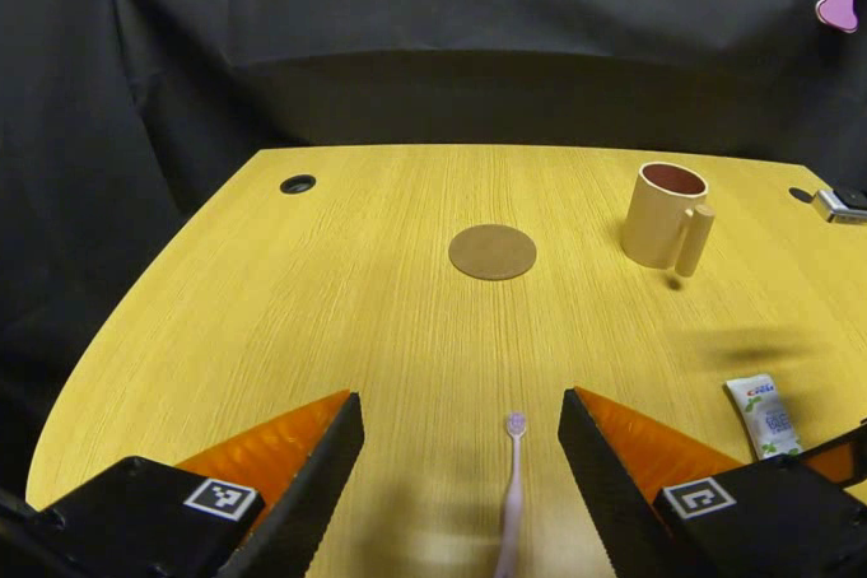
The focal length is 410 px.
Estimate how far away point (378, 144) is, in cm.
71.6
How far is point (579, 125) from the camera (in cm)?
69.1
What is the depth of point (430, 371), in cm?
30.6
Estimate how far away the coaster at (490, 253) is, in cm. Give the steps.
Actual size ≈ 9.6 cm
Edge pixels: (448, 252), (536, 252)
Size in the image = 536 - 448 = 88 px
Depth = focal length × actual size / size in the image = 410 × 9.6 / 88 = 44.7 cm
